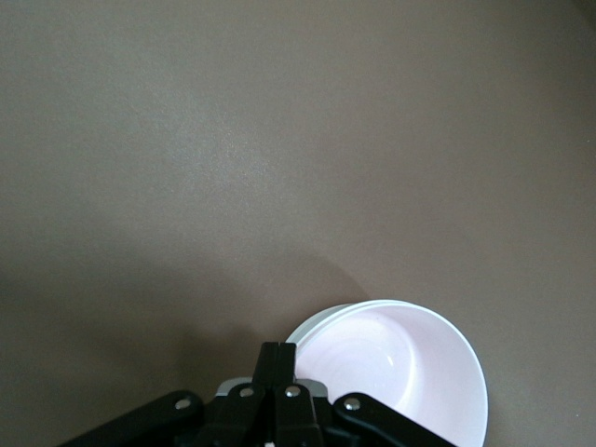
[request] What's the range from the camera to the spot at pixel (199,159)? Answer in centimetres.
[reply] 19.9
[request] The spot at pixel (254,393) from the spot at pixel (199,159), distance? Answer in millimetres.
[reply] 129
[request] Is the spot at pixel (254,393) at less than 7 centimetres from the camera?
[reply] No
